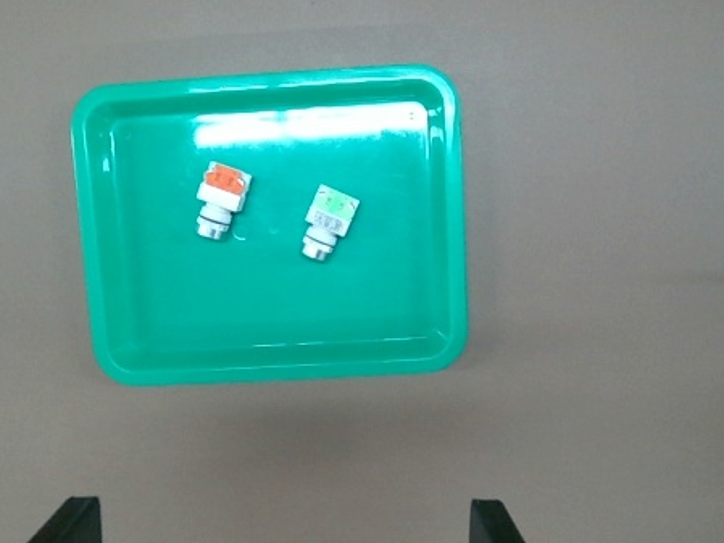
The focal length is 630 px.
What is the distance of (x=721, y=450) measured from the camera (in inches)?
23.55

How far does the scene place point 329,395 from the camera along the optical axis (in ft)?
1.912

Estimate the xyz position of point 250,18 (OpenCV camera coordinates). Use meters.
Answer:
(-0.098, -0.222, 0.544)

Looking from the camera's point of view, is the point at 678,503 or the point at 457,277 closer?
the point at 457,277

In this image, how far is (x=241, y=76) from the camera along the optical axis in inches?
20.55

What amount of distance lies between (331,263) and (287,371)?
0.104 m

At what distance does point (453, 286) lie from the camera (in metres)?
0.545

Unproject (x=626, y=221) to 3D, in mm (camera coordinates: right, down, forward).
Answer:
(236, -45, 572)

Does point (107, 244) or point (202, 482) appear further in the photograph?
point (202, 482)

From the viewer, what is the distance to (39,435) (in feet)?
1.904

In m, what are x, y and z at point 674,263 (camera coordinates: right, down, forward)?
(0.281, -0.007, 0.577)

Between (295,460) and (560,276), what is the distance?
299mm

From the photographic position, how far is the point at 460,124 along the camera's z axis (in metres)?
0.530

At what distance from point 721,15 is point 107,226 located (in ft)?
1.854

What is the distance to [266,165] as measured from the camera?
0.557 metres

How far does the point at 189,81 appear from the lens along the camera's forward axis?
1.706 ft

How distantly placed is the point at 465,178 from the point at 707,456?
0.348 meters

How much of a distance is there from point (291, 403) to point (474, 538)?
0.451m

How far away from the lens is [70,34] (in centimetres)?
54.0

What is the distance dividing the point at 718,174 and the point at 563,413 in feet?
0.833

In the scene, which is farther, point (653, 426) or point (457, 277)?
point (653, 426)
